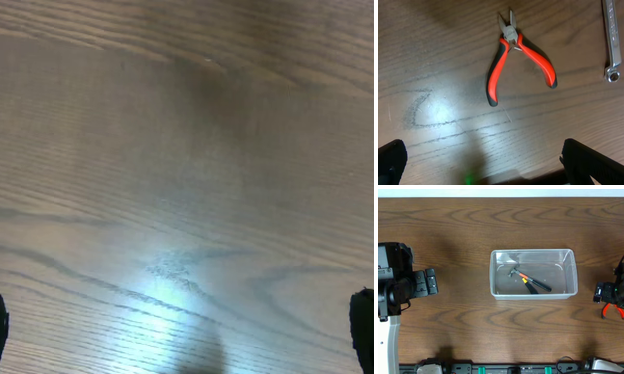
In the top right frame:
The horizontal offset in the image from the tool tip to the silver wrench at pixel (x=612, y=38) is 15 centimeters to the right.
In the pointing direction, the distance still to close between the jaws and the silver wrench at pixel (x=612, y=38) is 13 centimeters.
